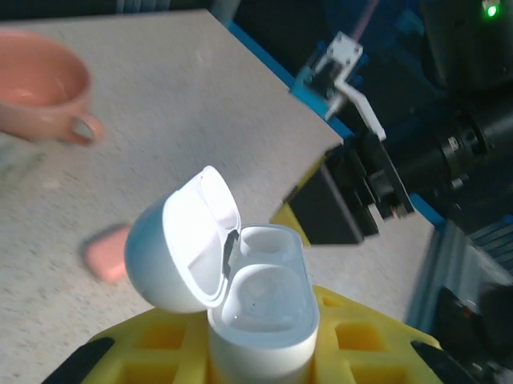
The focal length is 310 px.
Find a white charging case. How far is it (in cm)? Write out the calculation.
Pixel: (193, 262)
Opposite edges: (160, 200), (309, 362)
Span in the image = sqrt((309 - 160)^2 + (362 - 200)^2) = 220 px
Actual span ≈ 3.9 cm
Depth = focal length * actual span / span in the image = 310 * 3.9 / 220 = 5.5 cm
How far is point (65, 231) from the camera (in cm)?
31.8
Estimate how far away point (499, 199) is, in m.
0.623
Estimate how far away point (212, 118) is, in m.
0.520
